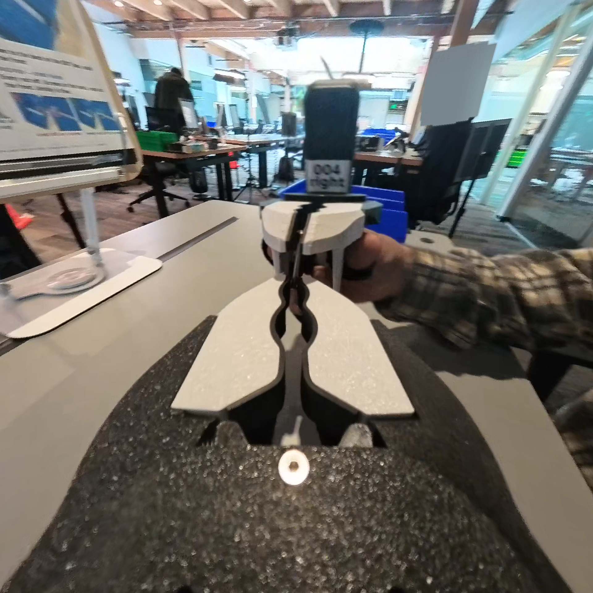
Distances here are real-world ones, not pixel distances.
The distance from the spot at pixel (287,112) to the spot at pixel (536,56) is 383 cm.
The distance from the spot at pixel (523,67) to the spot at pixel (18,447) is 654 cm.
The distance from the spot at pixel (564,133) to the spot at pixel (402,252) is 429 cm.
The z-distance from the camera to the spot at pixel (287,112) is 362 cm.
